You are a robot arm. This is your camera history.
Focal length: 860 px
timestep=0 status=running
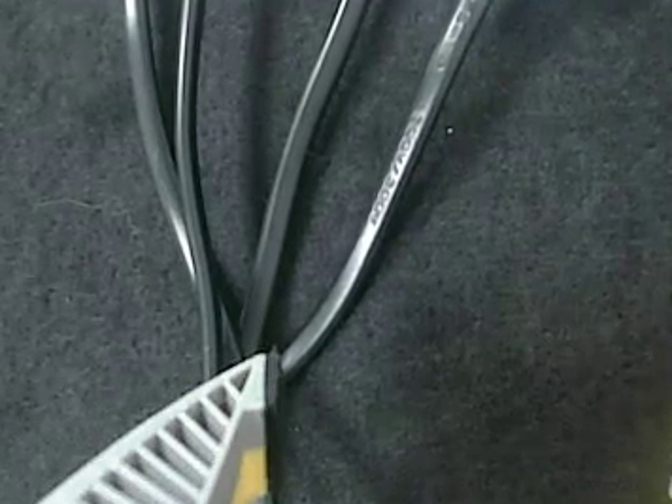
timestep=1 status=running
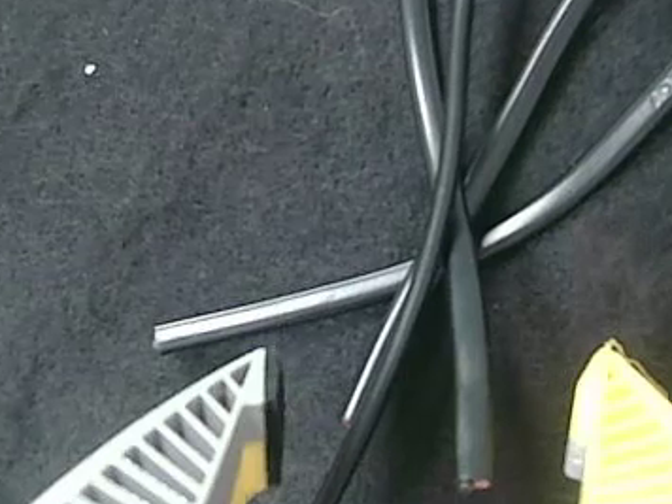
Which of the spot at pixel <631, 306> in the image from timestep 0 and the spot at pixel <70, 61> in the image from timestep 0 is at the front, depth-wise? the spot at pixel <631, 306> in the image from timestep 0
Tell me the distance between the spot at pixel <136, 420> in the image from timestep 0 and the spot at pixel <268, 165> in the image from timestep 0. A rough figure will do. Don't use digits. five centimetres
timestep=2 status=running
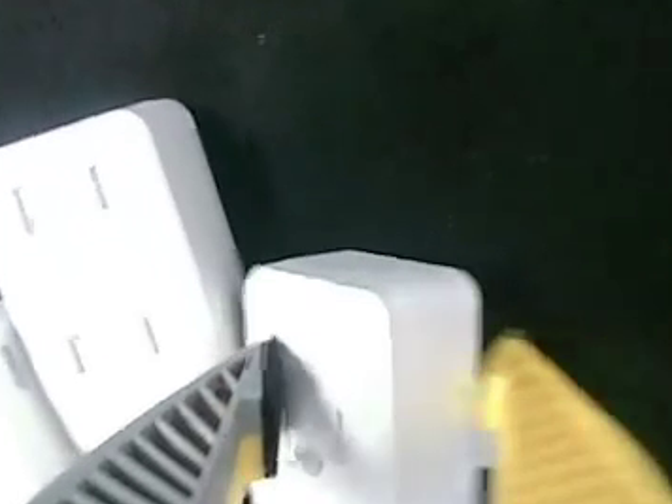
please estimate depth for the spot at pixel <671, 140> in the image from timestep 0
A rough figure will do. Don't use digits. fourteen centimetres
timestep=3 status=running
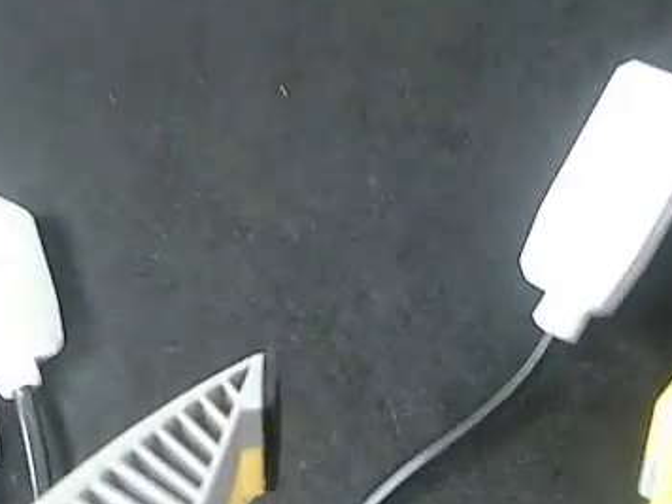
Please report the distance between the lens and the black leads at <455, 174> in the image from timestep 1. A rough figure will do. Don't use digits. fourteen centimetres
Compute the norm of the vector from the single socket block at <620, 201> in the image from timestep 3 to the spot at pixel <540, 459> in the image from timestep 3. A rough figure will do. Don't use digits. six centimetres
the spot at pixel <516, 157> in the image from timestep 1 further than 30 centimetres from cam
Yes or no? no
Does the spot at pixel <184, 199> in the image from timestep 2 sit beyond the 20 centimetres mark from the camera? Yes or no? no
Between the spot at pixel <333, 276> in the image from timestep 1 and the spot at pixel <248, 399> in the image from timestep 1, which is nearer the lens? the spot at pixel <248, 399> in the image from timestep 1
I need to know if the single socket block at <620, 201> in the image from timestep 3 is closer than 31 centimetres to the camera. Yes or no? yes
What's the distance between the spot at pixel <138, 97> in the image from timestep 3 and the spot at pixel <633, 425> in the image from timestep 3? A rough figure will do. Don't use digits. seventeen centimetres
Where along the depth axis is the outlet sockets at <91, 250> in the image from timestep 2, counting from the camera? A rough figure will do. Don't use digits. twelve centimetres
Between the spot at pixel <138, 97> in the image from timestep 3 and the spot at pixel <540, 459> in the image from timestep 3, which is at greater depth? the spot at pixel <138, 97> in the image from timestep 3
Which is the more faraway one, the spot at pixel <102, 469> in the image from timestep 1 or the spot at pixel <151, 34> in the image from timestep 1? the spot at pixel <151, 34> in the image from timestep 1
